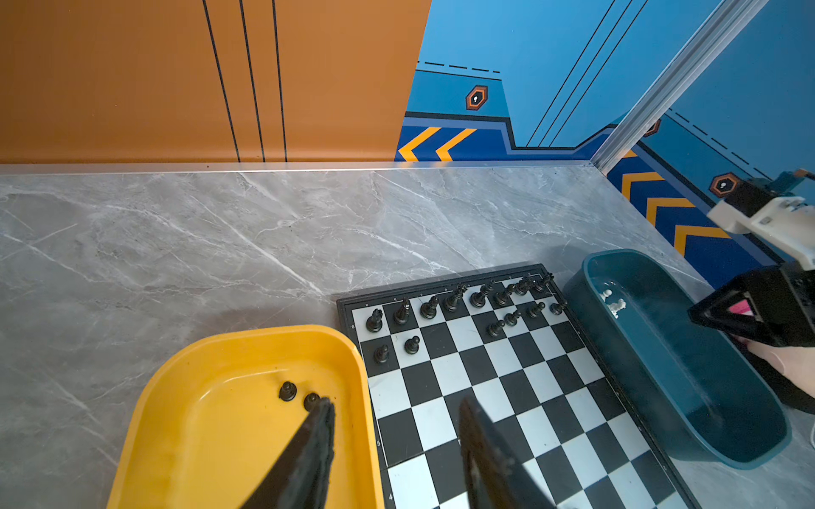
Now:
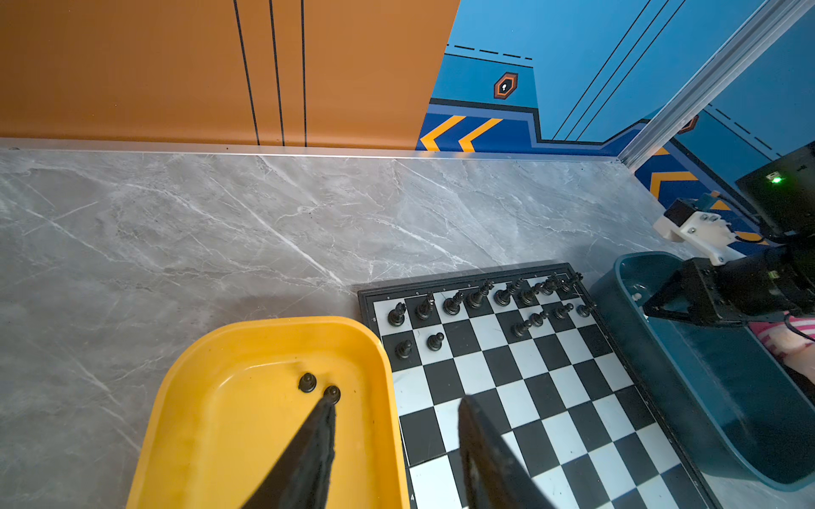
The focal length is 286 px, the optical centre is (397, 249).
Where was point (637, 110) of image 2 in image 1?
[605, 115]
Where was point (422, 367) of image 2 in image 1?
[399, 370]
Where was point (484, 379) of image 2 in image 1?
[460, 379]
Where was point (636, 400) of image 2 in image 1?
[607, 391]
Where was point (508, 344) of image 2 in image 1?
[484, 344]
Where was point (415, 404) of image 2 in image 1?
[393, 406]
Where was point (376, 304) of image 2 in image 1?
[354, 312]
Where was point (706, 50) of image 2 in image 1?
[661, 59]
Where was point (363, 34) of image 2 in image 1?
[336, 55]
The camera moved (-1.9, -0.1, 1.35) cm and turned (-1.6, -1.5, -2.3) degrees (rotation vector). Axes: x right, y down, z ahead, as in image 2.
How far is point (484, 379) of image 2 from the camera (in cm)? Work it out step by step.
Match in image 1: (460, 379)
Lens distortion: small, but non-square pixels can throw off triangulation
Estimated depth ≈ 29.6 cm
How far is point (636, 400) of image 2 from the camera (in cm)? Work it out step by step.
Match in image 1: (607, 391)
Lens distortion: small, but non-square pixels can throw off triangulation
Estimated depth ≈ 32.5 cm
